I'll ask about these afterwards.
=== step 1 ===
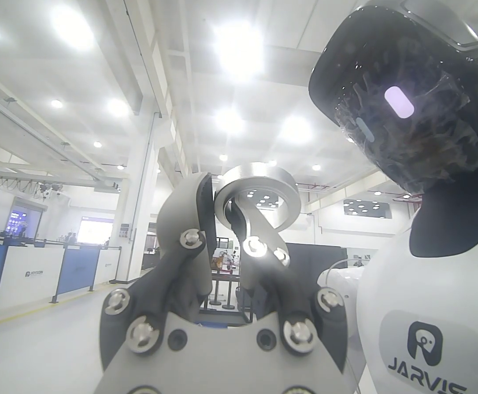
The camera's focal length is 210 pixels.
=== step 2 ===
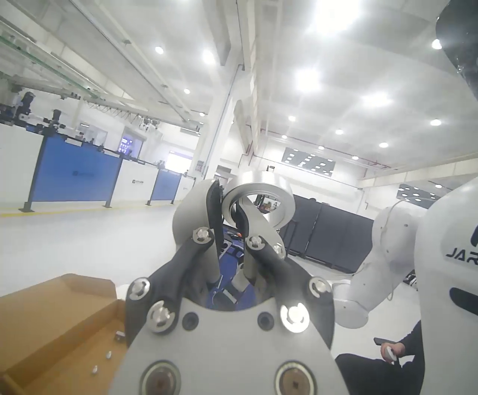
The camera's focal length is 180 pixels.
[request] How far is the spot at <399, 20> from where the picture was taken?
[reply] The depth is 3.00 m.
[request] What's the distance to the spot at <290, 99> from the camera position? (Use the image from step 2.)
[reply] The spot at <290, 99> sits about 6.08 m away.
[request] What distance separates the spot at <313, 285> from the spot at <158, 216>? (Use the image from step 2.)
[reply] Somewhere around 4.71 m.
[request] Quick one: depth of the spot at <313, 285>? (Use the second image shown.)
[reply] 0.07 m, roughly.
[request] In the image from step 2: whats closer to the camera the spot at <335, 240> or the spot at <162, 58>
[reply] The spot at <335, 240>.
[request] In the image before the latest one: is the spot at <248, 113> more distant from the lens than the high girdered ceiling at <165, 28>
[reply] yes
